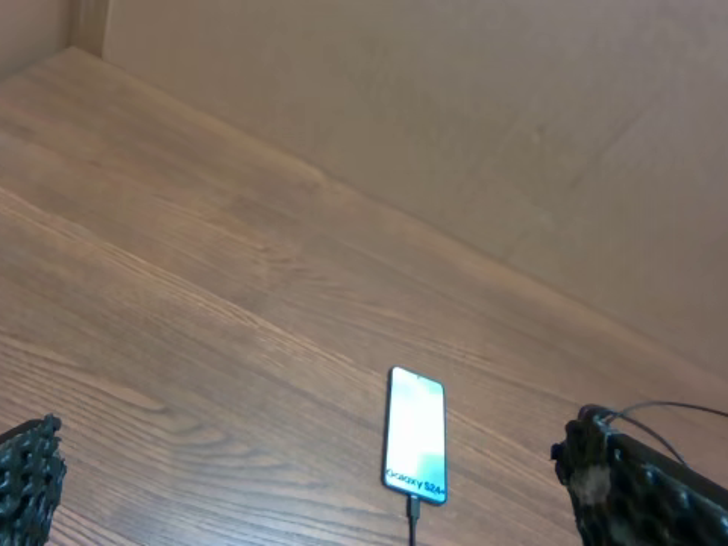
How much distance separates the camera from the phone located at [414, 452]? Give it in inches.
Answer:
22.2 inches
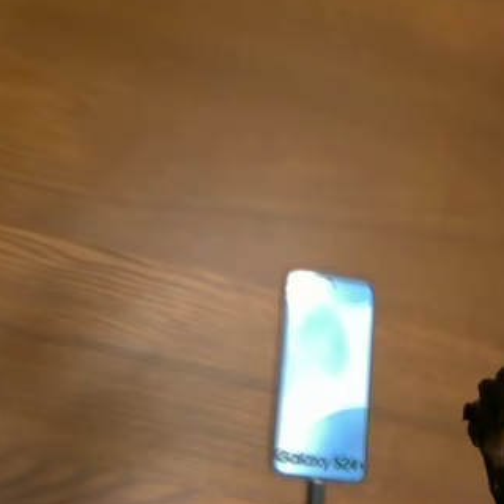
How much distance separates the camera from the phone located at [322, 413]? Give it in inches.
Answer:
16.1 inches
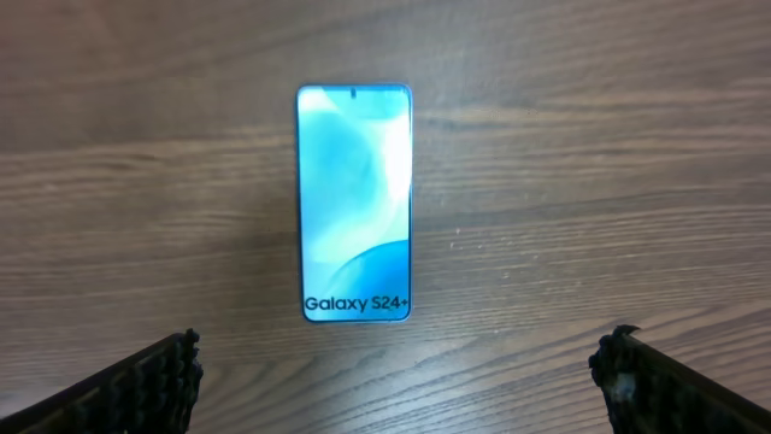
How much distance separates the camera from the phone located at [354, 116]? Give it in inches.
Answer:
10.1 inches
